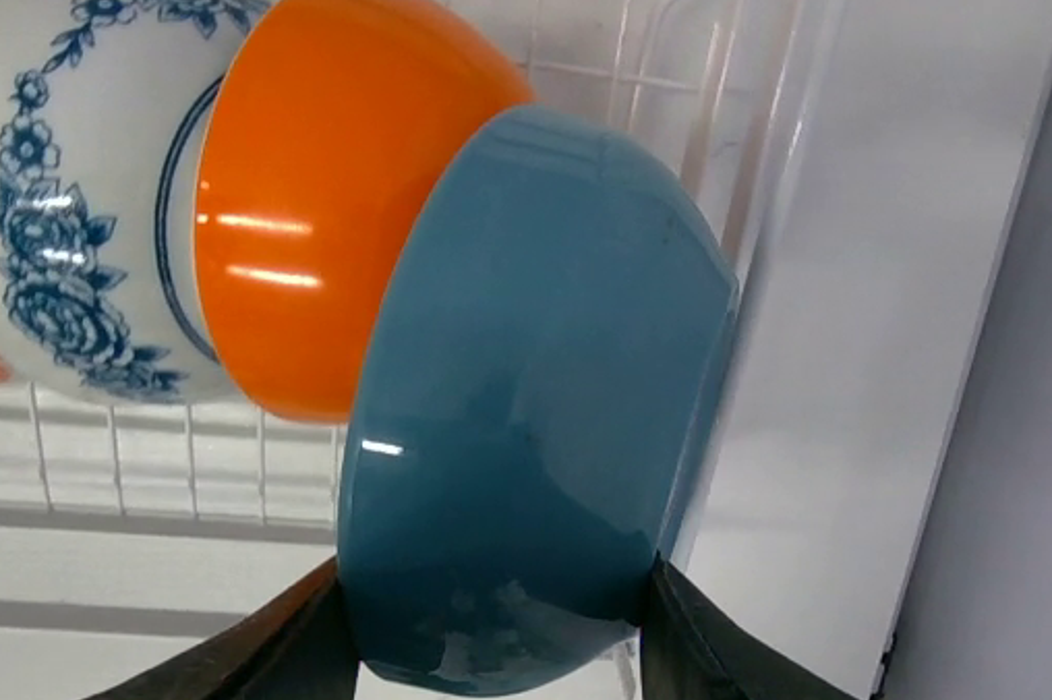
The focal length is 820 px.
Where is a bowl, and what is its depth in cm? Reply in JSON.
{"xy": [549, 348], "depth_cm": 11.7}
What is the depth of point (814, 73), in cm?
28.9
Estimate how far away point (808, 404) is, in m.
0.351
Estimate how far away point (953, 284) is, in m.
0.331
